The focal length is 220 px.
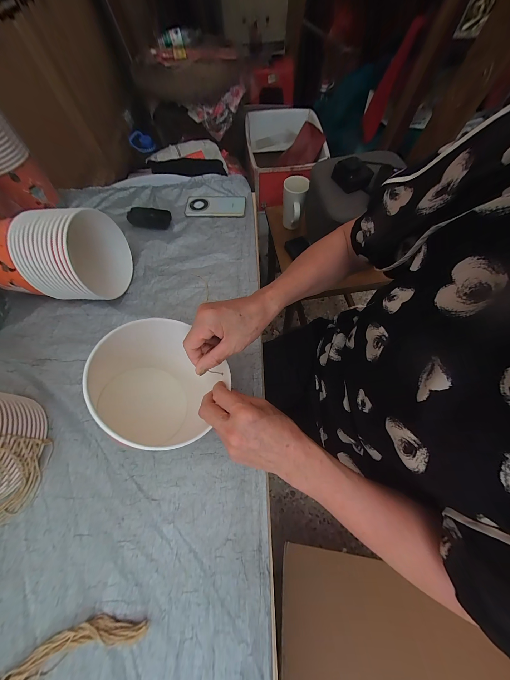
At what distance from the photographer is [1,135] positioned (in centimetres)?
44.6

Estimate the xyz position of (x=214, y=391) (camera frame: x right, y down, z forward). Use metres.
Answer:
(-0.051, 0.065, 0.281)

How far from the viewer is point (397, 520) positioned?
237 mm

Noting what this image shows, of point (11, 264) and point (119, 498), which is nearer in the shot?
point (119, 498)

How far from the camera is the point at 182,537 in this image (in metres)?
0.319

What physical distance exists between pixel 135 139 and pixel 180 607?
5.033 feet

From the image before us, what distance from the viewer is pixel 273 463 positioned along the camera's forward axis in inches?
9.84

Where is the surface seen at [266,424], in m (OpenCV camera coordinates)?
(0.013, 0.095, 0.249)

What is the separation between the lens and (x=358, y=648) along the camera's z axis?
43.3 centimetres

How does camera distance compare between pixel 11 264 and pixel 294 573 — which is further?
pixel 294 573

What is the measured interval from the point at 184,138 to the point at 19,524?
4.305 ft

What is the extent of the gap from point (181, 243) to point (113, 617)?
0.650 m

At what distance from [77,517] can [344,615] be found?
57.2 centimetres

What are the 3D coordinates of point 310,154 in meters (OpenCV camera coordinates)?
(0.304, -1.011, 1.222)

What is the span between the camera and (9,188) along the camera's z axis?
488 millimetres

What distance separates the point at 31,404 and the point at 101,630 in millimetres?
337

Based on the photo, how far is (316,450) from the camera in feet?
0.844

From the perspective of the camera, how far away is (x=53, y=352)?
1.437 feet

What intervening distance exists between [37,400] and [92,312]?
18.7cm

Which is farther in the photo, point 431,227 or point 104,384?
point 104,384

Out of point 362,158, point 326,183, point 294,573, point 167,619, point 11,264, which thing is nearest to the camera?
point 167,619

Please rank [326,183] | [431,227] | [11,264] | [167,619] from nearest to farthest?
[431,227], [167,619], [11,264], [326,183]

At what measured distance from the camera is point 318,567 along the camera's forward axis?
53.5 cm
